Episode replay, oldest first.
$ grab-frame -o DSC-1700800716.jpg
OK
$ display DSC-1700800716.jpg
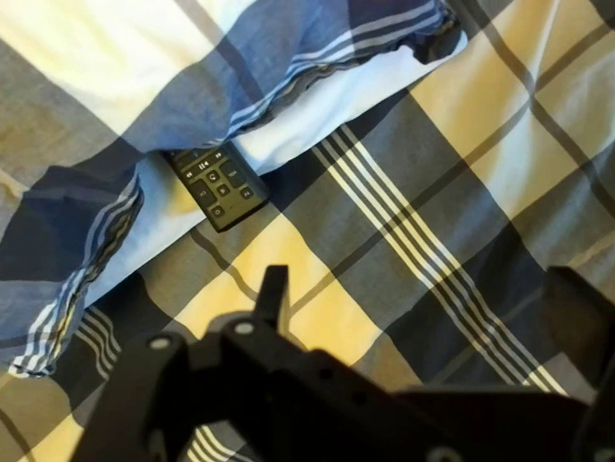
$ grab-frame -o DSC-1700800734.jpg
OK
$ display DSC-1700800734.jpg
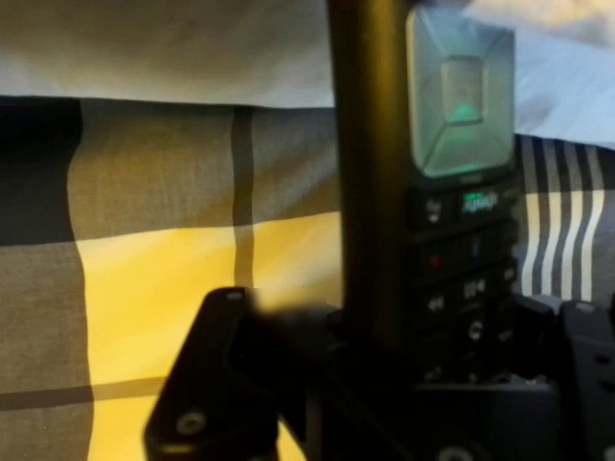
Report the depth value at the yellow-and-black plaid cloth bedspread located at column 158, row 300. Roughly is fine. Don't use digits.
Twenty-three centimetres.
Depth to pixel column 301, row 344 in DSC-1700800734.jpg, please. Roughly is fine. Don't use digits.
Eleven centimetres.
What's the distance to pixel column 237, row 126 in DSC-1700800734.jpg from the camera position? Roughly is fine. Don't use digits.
Twenty-two centimetres.
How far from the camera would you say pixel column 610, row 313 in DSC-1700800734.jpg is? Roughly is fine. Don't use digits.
Thirteen centimetres.
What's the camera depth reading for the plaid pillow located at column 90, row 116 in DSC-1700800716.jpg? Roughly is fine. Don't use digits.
Twenty-three centimetres.
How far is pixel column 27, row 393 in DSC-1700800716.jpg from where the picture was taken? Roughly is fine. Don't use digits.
Fifty-two centimetres.
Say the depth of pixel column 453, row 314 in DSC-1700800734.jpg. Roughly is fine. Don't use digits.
Ten centimetres.
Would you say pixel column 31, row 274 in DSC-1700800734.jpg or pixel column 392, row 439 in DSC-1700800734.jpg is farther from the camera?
Pixel column 31, row 274 in DSC-1700800734.jpg.
